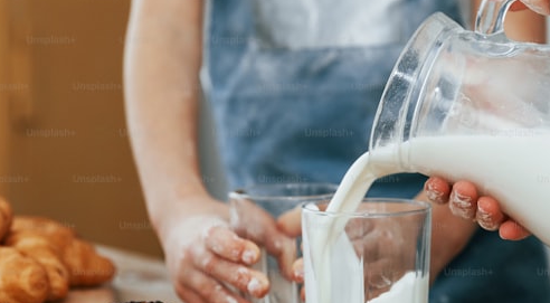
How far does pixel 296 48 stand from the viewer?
5.04 feet

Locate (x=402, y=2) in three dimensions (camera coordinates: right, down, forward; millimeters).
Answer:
(178, -206, 1478)

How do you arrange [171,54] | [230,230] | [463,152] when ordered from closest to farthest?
[463,152], [230,230], [171,54]

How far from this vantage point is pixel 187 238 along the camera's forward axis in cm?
122

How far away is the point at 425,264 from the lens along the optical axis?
3.19 feet

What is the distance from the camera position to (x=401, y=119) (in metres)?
0.91

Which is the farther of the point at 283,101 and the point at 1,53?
the point at 1,53

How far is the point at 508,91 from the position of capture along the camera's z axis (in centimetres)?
88

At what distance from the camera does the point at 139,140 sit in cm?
148

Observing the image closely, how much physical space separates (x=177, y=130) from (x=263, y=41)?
0.19m

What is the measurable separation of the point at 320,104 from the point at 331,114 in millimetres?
22

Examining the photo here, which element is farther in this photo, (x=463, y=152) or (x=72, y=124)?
(x=72, y=124)

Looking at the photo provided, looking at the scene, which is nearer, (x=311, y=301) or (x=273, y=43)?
(x=311, y=301)

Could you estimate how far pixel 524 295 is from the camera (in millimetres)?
1522

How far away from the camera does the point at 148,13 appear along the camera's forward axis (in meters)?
1.56

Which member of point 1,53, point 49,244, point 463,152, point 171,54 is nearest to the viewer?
point 463,152

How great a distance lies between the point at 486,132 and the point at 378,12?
2.10 feet

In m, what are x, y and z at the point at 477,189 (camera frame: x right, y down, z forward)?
(0.18, 0.03, 0.91)

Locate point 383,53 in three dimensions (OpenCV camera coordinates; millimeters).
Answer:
(154, -138, 1496)

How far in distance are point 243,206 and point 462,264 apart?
0.50 metres

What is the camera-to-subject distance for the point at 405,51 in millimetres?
929

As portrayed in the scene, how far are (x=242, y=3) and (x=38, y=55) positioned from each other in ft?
4.89

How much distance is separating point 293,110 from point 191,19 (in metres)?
0.20
